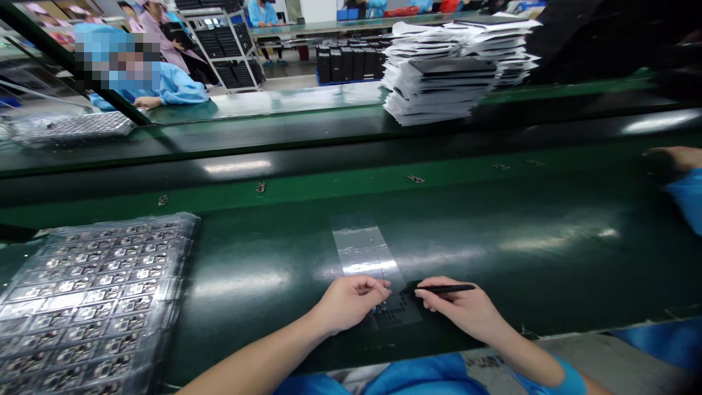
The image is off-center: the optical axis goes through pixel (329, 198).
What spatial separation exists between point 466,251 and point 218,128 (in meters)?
1.035

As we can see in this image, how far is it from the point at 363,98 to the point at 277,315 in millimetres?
1181

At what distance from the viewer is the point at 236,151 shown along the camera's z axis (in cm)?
65.5

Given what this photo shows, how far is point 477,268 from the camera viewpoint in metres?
0.336

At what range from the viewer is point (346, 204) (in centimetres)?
44.7

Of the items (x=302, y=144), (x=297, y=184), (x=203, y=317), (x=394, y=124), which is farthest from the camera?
(x=394, y=124)

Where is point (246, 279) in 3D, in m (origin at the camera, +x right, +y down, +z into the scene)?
(-0.162, 0.210, 0.343)

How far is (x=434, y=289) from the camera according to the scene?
0.889 feet

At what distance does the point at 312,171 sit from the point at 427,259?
1.382ft

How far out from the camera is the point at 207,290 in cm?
33.4

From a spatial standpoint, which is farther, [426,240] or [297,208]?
[297,208]

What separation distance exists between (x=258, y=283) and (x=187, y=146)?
0.773 m

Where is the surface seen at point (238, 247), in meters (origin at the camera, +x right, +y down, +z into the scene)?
(-0.199, 0.144, 0.385)

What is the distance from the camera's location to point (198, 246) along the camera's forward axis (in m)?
0.392

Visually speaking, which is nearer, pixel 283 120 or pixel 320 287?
pixel 320 287

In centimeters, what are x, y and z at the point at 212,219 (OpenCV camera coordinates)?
(-29.3, 6.9, 44.0)

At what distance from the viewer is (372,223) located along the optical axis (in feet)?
1.340

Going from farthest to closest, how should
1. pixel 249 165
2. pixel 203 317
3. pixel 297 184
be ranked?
pixel 249 165
pixel 297 184
pixel 203 317

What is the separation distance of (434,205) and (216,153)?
76.3 centimetres

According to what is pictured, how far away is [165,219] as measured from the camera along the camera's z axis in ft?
1.323

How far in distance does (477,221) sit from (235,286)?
0.551 metres

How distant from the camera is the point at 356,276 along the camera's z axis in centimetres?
28.8

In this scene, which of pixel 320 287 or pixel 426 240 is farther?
pixel 426 240
